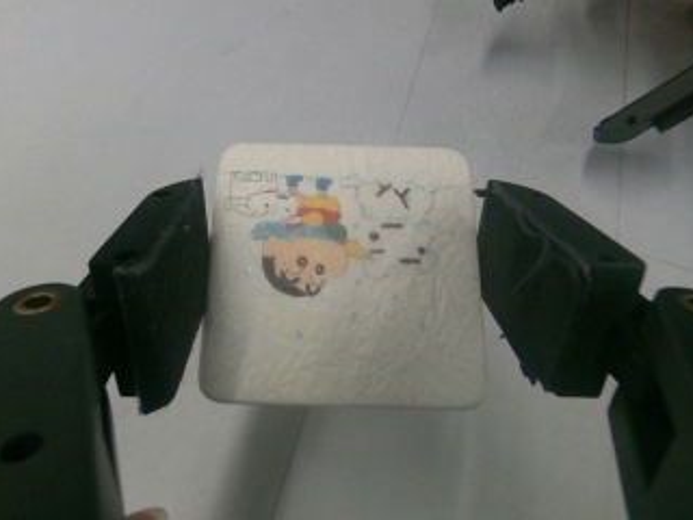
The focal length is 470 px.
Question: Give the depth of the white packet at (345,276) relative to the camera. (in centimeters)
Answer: It's 9.0 cm away.

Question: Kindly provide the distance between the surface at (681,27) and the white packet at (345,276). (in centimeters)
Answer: 26.2 cm or so.

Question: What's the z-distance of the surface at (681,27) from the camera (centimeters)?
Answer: 24.9 cm, roughly.

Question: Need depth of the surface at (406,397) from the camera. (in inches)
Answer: Roughly 3.4 in.

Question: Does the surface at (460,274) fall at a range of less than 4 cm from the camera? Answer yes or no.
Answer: no

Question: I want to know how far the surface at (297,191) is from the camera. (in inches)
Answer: The surface at (297,191) sits about 3.7 in away.

